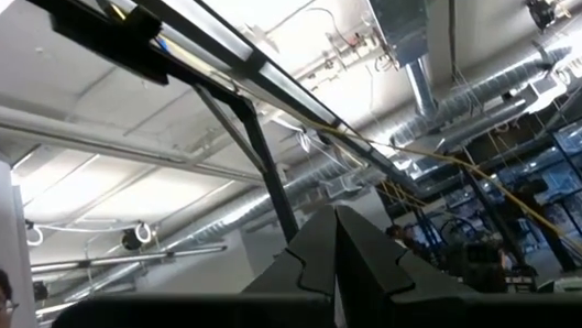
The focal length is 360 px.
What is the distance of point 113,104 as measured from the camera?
9.445 feet

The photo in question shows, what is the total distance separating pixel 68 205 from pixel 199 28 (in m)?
3.371

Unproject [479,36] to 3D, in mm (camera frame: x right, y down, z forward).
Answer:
(2181, -1472, 3968)

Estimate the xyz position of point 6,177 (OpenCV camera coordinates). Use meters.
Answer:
(-2.169, 0.104, 2.779)

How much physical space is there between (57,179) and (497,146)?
242.65 inches

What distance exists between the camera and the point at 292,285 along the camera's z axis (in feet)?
0.198

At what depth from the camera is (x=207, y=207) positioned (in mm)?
5196

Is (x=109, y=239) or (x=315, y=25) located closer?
(x=315, y=25)

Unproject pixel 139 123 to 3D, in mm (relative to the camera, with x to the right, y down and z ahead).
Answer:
(-1357, -361, 3227)

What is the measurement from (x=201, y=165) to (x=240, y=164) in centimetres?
59.1

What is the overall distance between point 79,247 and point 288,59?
3.354 metres

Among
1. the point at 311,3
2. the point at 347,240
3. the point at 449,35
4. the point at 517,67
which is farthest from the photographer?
the point at 517,67

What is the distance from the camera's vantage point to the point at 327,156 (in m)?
5.230

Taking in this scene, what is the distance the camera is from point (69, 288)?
449.6 centimetres

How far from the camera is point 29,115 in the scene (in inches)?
98.44

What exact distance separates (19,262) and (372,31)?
3278 millimetres

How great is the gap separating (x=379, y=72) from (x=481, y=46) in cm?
150.8

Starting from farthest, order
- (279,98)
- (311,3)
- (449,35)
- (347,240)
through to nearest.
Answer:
1. (449,35)
2. (311,3)
3. (279,98)
4. (347,240)

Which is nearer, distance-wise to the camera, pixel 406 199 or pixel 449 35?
pixel 449 35

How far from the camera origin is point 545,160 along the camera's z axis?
548.4 cm

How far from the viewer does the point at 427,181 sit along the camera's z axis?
542.7cm

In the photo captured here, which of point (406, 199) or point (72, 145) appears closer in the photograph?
point (72, 145)

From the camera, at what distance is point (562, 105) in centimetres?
542.0
